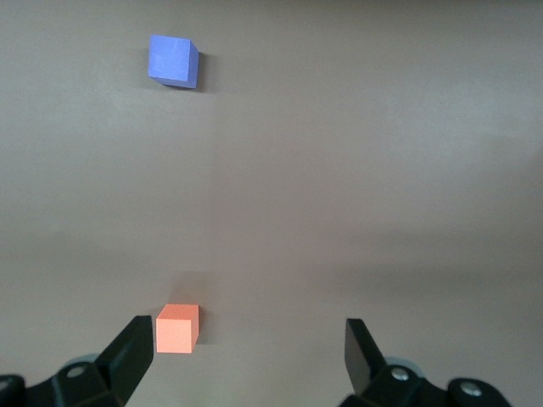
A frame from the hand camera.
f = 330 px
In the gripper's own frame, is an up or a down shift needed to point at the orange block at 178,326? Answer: Down
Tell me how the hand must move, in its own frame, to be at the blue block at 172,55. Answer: 13.6 cm to the left; 24.2 cm up; 35.1 cm forward
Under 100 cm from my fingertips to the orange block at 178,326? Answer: Yes
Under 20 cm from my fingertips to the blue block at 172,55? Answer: No
